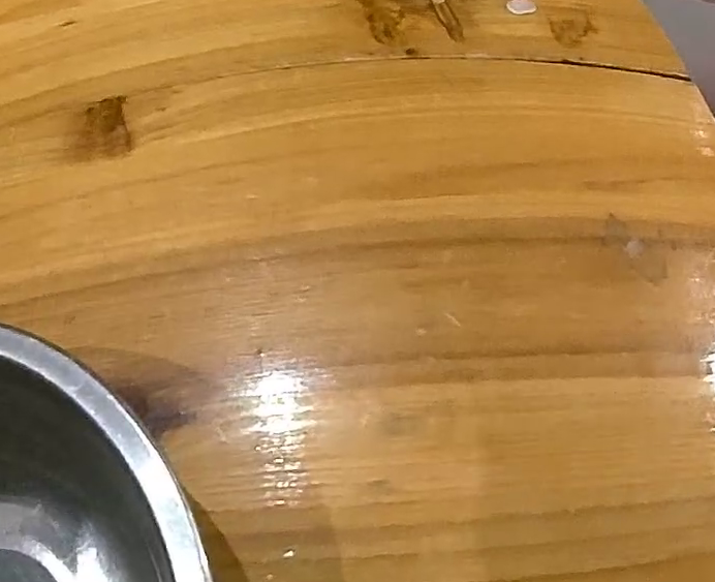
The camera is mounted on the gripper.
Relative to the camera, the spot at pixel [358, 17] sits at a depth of 239 mm.
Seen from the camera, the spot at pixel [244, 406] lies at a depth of 168 mm.
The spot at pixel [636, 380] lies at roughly 177 mm from the camera.
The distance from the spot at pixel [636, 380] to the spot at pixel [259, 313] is 114 mm.
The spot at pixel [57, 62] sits 231 mm from the camera.
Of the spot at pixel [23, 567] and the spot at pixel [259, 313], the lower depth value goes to the spot at pixel [23, 567].
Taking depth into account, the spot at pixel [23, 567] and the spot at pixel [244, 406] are 75 mm apart.
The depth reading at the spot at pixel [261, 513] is 156 mm.
